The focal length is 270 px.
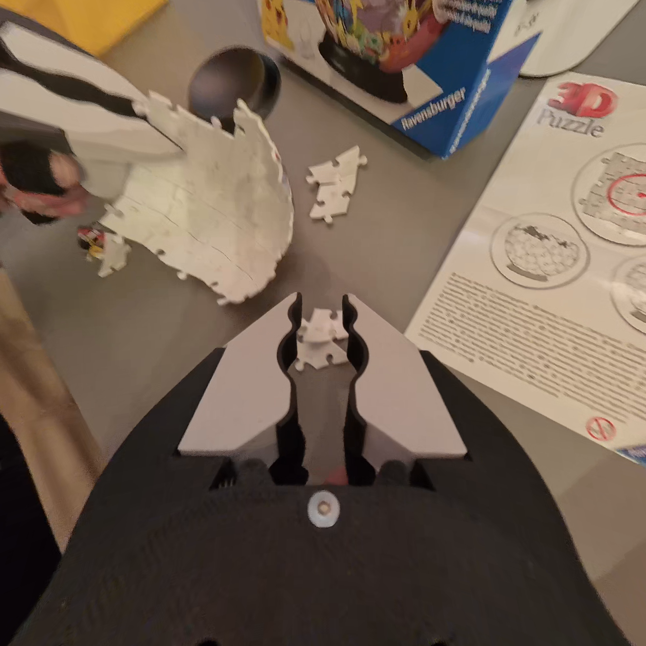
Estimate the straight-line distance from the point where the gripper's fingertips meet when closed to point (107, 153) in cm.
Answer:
15.0

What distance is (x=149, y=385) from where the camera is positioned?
212 millimetres

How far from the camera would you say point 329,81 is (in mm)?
204

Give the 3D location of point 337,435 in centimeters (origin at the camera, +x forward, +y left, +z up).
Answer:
(17.5, -0.9, -7.3)

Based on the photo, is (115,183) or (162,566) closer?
(162,566)

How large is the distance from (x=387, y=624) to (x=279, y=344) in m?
0.072

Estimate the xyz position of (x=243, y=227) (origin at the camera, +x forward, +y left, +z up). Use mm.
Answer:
(188, 55, 66)

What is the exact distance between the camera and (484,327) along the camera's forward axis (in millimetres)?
165

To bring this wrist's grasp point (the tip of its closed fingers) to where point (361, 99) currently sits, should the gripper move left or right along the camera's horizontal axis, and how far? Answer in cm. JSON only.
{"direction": "right", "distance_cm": 2.7}

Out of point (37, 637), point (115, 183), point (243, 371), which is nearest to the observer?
point (37, 637)

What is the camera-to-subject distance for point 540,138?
176 millimetres

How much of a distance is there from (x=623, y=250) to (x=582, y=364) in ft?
0.232

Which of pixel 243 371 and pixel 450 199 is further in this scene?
pixel 450 199

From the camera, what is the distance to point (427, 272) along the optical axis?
0.588 ft

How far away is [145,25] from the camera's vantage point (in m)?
0.290

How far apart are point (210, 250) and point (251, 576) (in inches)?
7.86

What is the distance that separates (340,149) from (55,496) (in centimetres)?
34.6

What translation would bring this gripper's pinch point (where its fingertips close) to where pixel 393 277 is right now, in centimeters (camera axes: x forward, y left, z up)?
(3.1, -4.8, 1.6)

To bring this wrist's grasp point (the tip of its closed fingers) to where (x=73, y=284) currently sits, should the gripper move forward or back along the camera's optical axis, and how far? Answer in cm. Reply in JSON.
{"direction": "forward", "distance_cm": 9.6}

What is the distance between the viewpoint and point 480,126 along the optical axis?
0.575 ft

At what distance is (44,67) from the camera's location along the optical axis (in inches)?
5.83

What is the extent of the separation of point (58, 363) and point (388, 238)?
29.6cm

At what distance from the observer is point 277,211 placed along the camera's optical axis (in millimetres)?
158

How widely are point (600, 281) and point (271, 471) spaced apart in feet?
0.748

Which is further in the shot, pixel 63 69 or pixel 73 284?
pixel 73 284

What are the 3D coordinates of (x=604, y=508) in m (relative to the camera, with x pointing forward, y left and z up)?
(0.139, -0.144, -0.095)

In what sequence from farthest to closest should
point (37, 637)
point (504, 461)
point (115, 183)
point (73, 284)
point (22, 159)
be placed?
point (73, 284) > point (115, 183) > point (22, 159) > point (504, 461) > point (37, 637)
